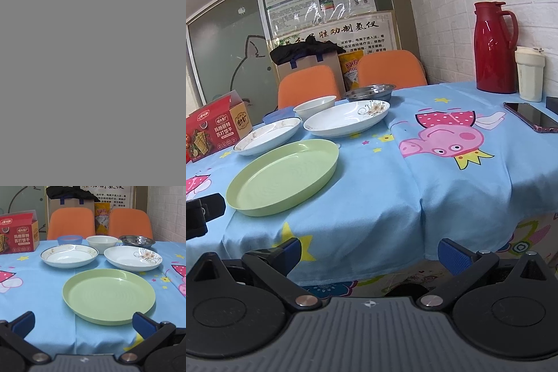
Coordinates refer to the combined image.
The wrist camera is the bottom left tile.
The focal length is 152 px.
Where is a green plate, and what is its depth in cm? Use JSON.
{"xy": [109, 296], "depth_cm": 29.0}
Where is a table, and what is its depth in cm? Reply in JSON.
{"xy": [40, 287], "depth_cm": 31.9}
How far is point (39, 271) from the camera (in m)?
0.393
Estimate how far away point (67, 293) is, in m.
0.290
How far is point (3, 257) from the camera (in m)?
0.505
